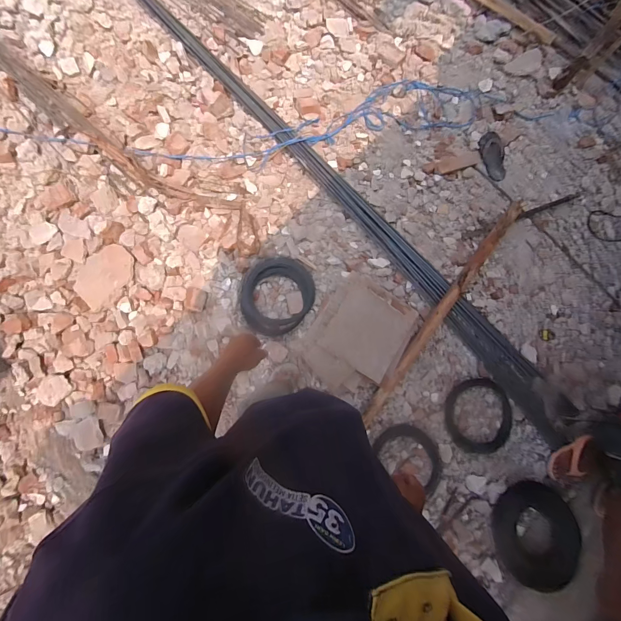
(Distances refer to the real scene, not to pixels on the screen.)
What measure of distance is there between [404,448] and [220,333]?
0.908 metres

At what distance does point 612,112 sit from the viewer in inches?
61.16

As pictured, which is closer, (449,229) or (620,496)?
(620,496)

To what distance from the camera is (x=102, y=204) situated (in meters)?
1.484

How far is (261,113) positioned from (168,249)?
786 mm

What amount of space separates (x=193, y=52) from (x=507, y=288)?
73.65 inches

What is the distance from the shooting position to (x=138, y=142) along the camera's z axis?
1.545m

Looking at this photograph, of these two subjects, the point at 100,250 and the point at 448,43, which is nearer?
the point at 100,250

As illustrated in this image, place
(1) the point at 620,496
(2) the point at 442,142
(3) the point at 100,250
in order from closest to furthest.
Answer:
(1) the point at 620,496 < (3) the point at 100,250 < (2) the point at 442,142

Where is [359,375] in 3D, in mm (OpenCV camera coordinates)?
(197, 259, 1288)

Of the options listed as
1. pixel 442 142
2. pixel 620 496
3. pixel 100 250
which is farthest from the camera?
pixel 442 142

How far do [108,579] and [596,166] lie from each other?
216.1 centimetres

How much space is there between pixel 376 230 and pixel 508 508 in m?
1.264

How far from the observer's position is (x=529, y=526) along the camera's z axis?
1276mm

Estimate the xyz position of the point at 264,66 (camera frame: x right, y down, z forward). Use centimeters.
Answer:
(-22.9, -120.9, 159.2)

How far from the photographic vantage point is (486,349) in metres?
1.392

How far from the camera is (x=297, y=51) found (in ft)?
5.263

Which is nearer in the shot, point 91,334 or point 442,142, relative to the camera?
point 91,334

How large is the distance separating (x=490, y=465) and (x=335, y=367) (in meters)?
0.756

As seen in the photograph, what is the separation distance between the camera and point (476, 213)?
1540mm

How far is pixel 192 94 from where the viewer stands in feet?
5.108

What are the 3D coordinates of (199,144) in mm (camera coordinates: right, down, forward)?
(-530, -791, 1534)

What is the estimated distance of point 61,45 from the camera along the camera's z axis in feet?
5.132
